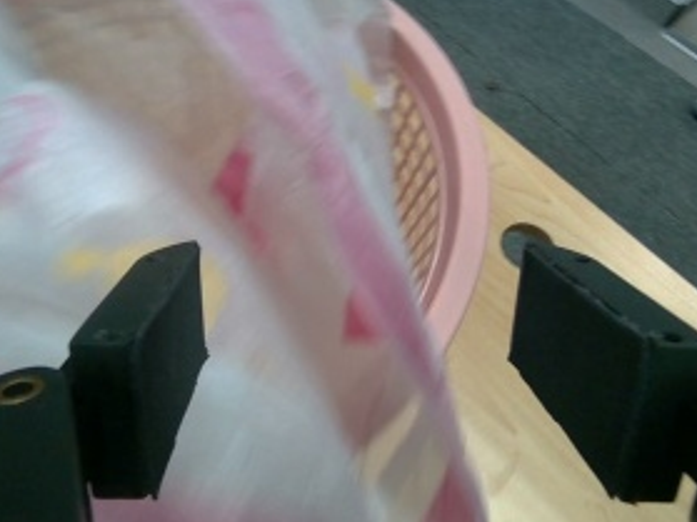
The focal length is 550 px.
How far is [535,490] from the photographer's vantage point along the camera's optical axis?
0.406 meters

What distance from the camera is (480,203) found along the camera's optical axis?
210mm

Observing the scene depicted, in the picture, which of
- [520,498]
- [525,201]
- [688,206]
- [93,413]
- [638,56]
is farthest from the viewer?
[638,56]

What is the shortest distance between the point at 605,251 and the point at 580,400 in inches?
18.17

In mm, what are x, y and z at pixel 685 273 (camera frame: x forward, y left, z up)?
(1246, -741, -27)

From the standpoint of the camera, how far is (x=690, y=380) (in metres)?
0.073

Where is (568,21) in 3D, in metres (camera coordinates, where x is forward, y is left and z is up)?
(1.582, -0.627, 0.689)

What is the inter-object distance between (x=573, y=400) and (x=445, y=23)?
162.0 centimetres

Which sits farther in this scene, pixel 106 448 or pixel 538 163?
pixel 538 163

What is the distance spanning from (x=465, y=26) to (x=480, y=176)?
1.487 metres

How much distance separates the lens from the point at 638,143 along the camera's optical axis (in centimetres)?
139.7

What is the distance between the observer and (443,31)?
152.0 centimetres

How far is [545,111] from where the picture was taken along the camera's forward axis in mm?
1416

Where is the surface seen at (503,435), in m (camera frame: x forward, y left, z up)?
(0.422, -0.116, -0.132)

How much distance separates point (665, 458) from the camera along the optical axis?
77mm

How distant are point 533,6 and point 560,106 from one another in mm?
382

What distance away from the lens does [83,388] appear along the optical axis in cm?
6.6

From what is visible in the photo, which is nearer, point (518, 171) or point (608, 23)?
point (518, 171)

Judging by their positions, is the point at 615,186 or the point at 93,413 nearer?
the point at 93,413

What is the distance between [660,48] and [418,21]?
0.684 meters

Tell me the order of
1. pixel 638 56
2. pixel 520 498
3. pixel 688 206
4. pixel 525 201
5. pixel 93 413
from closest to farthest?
pixel 93 413 < pixel 520 498 < pixel 525 201 < pixel 688 206 < pixel 638 56

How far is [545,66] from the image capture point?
149.0cm

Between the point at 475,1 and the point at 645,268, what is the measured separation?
133.5 cm
